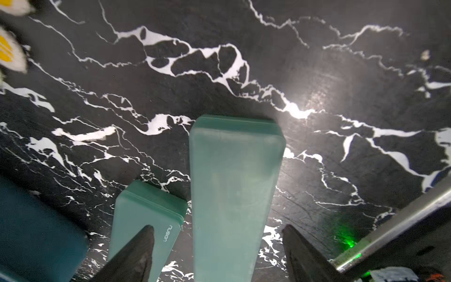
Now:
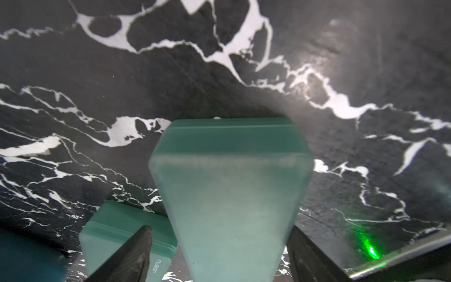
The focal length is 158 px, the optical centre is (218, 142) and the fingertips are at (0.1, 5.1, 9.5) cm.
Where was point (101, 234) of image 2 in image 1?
[132, 200]
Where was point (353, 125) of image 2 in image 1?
[304, 123]
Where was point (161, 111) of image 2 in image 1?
[184, 111]
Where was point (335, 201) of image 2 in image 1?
[304, 184]
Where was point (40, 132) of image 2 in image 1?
[104, 123]
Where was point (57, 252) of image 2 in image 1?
[83, 232]
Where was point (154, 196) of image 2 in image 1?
[171, 176]
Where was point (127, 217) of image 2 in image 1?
[150, 192]
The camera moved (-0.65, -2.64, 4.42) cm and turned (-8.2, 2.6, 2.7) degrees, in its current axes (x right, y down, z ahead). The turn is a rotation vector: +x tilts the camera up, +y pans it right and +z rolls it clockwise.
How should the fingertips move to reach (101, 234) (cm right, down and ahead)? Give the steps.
In image 1: (132, 200)
Lens distortion: small
Without the rotation = (132, 200) rotated by (8.2, -2.6, -2.7) degrees = (129, 181)
Disparity in y = 181 − 234 = -53 px
Pixels from centre = 181 − 142 = 39 px
Depth = (focal length × move down − pixels from centre × move ahead) ÷ disparity = (158 × (-2.64) − 39 × 4.42) ÷ (-53) = (-417.12 − 172.38) ÷ (-53) = -589.5 ÷ (-53) = 11.1 cm
Right of the camera ≈ -8.2 cm
Down from the camera ≈ 6.0 cm
From the fingertips = (right, down, depth) − fingertips = (-8.2, 6.0, 11.1) − (0.1, 5.1, 9.5) = (-8.3, 0.9, 1.6) cm
Between the fingers? no
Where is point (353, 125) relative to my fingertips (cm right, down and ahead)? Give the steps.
In image 1: (304, 123)
Lens distortion: small
Without the rotation = (304, 123) rotated by (8.2, -2.6, -2.7) degrees = (296, 96)
Disparity in x = 296 − 353 = -57 px
Pixels from centre = 296 − 218 = 78 px
Depth = (focal length × move right − pixels from centre × move ahead) ÷ disparity = (158 × (-0.65) − 78 × 4.42) ÷ (-57) = (-102.7 − 344.76) ÷ (-57) = -447.46 ÷ (-57) = 7.9 cm
Right of the camera = (x − centre x) × depth ÷ focal length = (353 − 218) × 7.9 ÷ 158 = 6.8 cm
Down from the camera = (y − centre y) × depth ÷ focal length = (125 − 142) × 7.9 ÷ 158 = -0.9 cm
From the fingertips = (right, down, depth) − fingertips = (6.8, -0.9, 7.9) − (0.1, 5.1, 9.5) = (6.7, -6.0, -1.6) cm
Between the fingers? no
